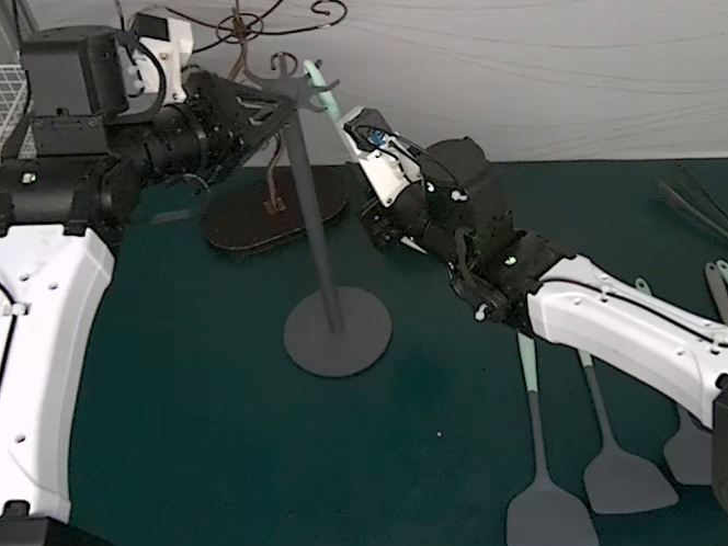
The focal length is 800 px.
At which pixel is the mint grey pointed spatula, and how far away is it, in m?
(726, 272), 1.112 m
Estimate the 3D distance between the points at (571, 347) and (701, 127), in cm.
68.9
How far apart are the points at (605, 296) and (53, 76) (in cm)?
43.0
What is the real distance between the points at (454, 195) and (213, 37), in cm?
43.0
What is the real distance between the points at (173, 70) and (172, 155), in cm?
8.2
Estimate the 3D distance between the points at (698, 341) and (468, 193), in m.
0.212
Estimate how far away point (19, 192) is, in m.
0.515
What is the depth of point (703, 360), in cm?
56.1
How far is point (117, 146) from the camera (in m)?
0.596
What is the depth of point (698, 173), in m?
1.206
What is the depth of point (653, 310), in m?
0.608
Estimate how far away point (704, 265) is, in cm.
111.1
